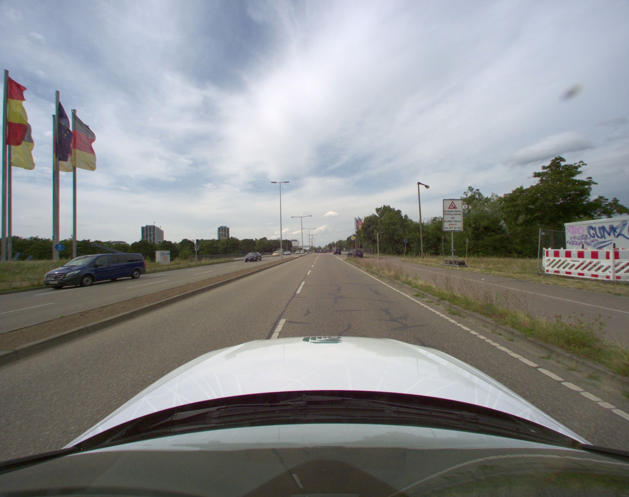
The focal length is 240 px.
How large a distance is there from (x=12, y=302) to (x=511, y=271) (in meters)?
21.1

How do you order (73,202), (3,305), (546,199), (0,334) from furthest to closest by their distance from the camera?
(73,202) → (546,199) → (3,305) → (0,334)

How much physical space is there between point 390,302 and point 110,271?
17.3m

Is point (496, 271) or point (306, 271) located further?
point (306, 271)

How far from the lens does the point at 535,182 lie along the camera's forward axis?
24.8 metres

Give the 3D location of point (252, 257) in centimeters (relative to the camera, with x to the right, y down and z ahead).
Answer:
(-1023, 161, 3626)

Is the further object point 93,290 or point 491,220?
point 491,220

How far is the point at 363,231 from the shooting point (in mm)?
48936

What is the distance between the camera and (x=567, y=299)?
5.87 metres

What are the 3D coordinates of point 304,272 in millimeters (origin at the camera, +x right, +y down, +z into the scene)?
(-915, 1649, 15199)

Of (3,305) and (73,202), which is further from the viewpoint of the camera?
(73,202)

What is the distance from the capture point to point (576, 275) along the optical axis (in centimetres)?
830

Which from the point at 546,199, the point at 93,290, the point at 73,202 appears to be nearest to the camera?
the point at 93,290

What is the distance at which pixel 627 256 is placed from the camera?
23.4 ft

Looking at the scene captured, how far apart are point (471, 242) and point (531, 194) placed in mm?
9708

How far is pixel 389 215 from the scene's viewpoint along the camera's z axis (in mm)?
42736

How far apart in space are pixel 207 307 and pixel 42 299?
8.51m

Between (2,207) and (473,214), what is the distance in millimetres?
56637

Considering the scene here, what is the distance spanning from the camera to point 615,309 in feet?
16.0

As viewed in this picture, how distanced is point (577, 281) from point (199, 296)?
12.6 m

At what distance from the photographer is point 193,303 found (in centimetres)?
696

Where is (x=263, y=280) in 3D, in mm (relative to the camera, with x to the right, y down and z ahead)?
(-2739, 1658, 11740)

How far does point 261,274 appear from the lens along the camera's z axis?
1508cm
